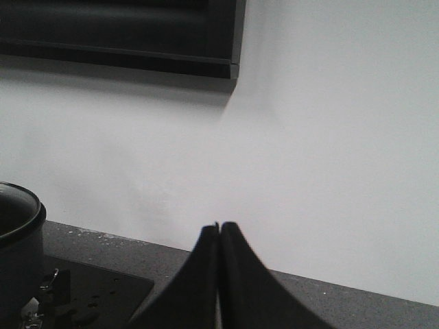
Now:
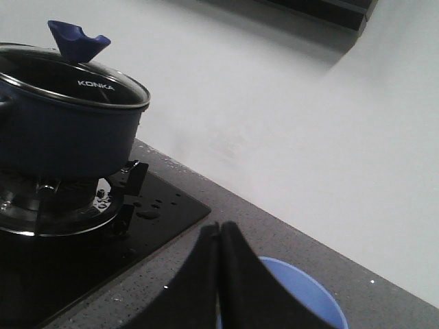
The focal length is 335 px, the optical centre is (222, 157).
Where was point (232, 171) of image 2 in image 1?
[169, 227]
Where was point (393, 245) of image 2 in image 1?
[333, 250]
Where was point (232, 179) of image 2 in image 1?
[171, 235]
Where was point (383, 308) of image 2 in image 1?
[338, 319]
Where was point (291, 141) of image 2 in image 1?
[213, 184]
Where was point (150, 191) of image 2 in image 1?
[86, 287]
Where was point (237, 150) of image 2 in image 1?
[167, 206]
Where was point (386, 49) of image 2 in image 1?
[265, 81]
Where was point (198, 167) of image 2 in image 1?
[135, 233]
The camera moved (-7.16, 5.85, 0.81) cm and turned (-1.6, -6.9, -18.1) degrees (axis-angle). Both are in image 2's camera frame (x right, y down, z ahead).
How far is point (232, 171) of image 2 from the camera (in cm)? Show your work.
Match in image 1: (169, 227)
Lens distortion: small
Corrected for the turn = (169, 227) rotated by (1.6, 6.9, 18.1) degrees = (192, 203)
Shift in x = 192 - 232 = -40 px
Pixels from centre = 192 - 222 = -30 px
Depth = (focal length * move right - pixels from centre * move ahead) / shift = (335 * (-7.16) - (-30) * 0.81) / (-40) = (-2398.6 - (-24.3)) / (-40) = -2374.3 / (-40) = 59.4 cm
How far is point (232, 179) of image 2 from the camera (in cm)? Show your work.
Match in image 1: (171, 235)
Lens distortion: small
Corrected for the turn = (171, 235) rotated by (1.6, 6.9, 18.1) degrees = (192, 211)
Shift in x = 192 - 232 = -40 px
Pixels from centre = 192 - 222 = -30 px
Depth = (focal length * move right - pixels from centre * move ahead) / shift = (335 * (-7.16) - (-30) * 0.81) / (-40) = (-2398.6 - (-24.3)) / (-40) = -2374.3 / (-40) = 59.4 cm
